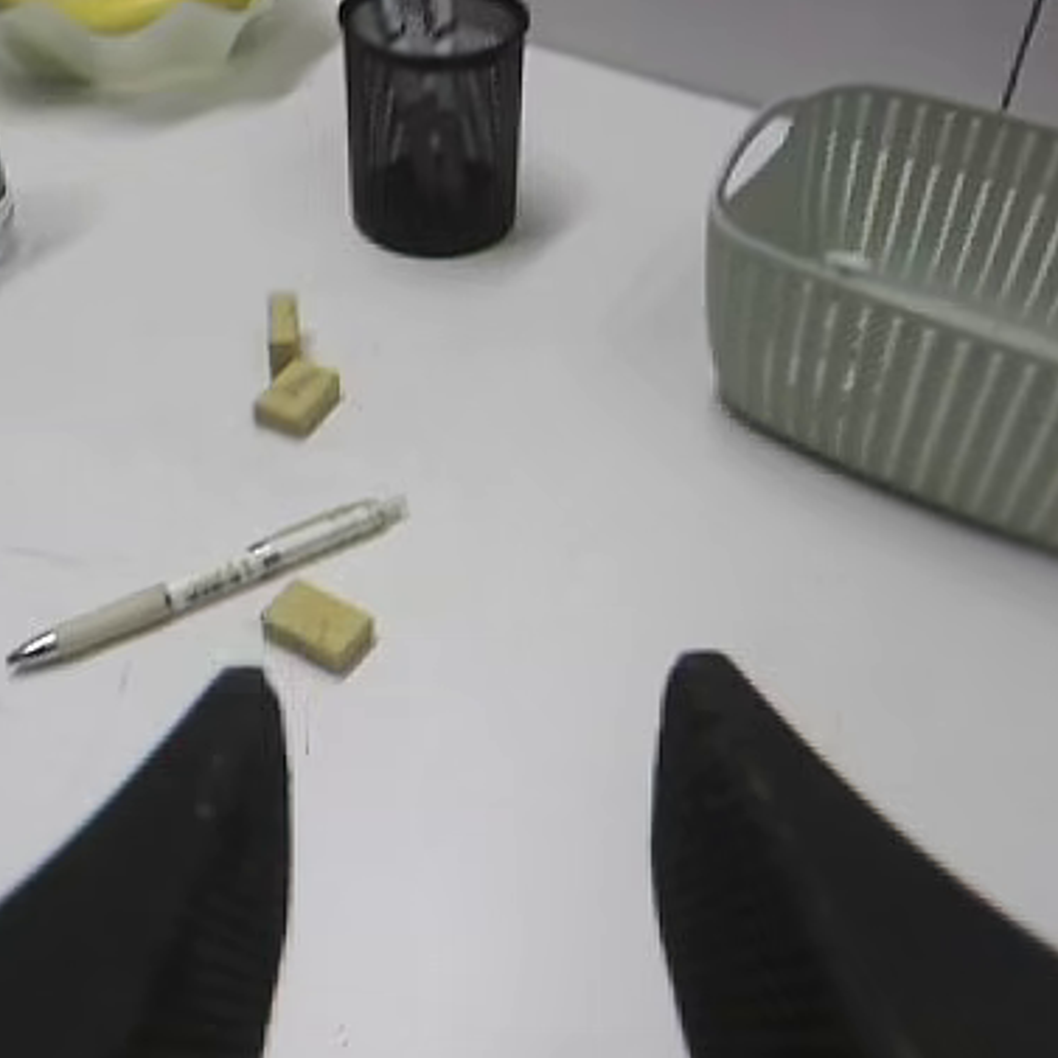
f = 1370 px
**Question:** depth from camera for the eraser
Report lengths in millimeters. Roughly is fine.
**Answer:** 448 mm

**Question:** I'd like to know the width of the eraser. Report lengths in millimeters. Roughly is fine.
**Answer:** 22 mm

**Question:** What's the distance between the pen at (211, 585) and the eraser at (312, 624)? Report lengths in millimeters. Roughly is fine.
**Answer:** 42 mm

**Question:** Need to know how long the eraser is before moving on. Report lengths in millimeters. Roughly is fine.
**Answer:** 35 mm

